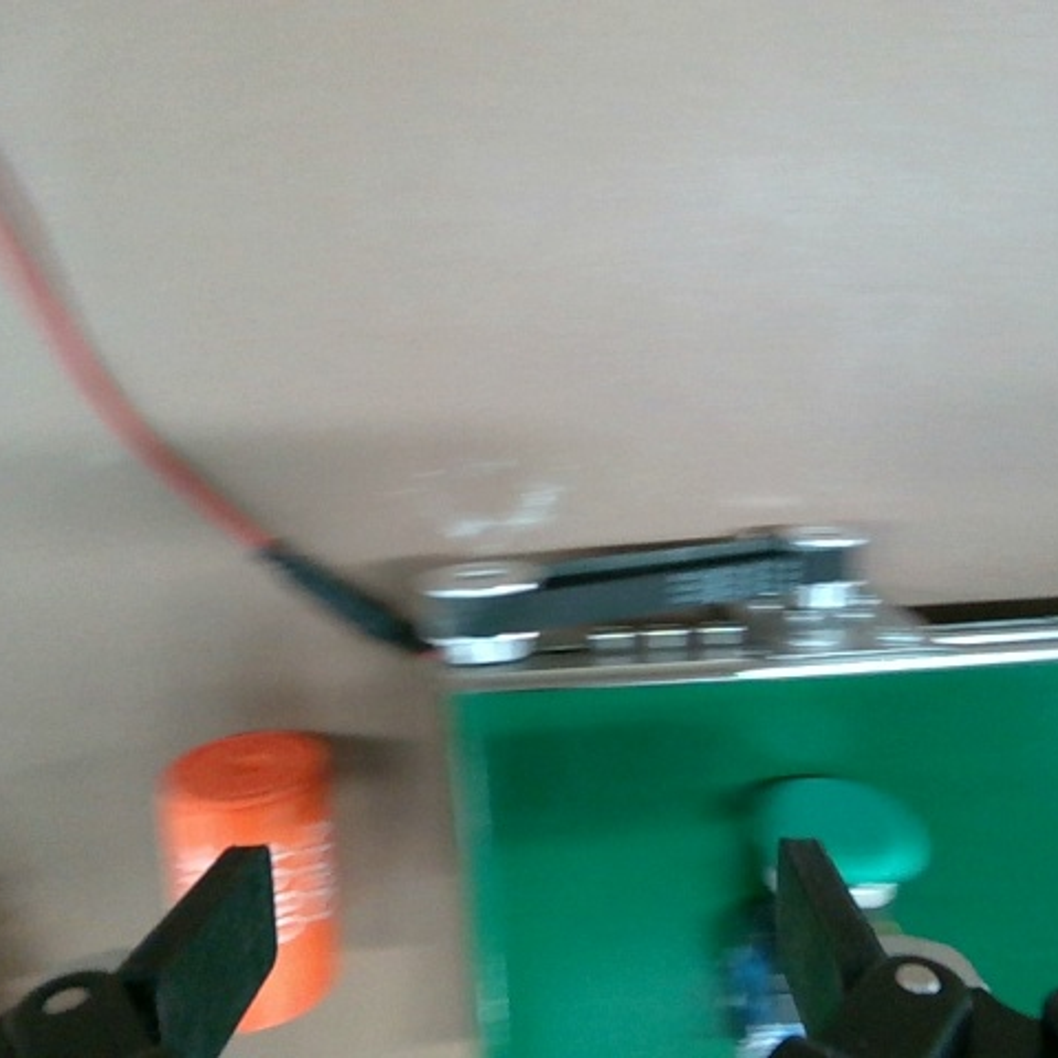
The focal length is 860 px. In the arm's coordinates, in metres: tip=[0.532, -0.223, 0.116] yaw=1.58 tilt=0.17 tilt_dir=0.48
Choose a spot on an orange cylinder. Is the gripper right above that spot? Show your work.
Orange cylinder: at (256, 787)
Where the gripper would land: (525, 723)
Gap right in the image: about -0.081 m
Gap up in the image: about -0.032 m
Image right, in the arm's axes = (cos(yaw), sin(yaw)) = (cos(1.58), sin(1.58)) = (-0.009, 1.000)
Image up, in the arm's axes = (-sin(yaw), cos(yaw)) = (-1.000, -0.009)
Move = gap right * image right + gap up * image up = -0.081 * (-0.009, 1.000) + (-0.032) * (-1.000, -0.009) = (0.033, -0.081) m
Target = tip + move = (0.532, -0.223) + (0.033, -0.081) = (0.565, -0.304) m
Length of the move = sqrt(0.033^2 + (-0.081)^2) = 0.087 m
Lined up (within 0.02 m)? 0.087 >= 0.02, so no
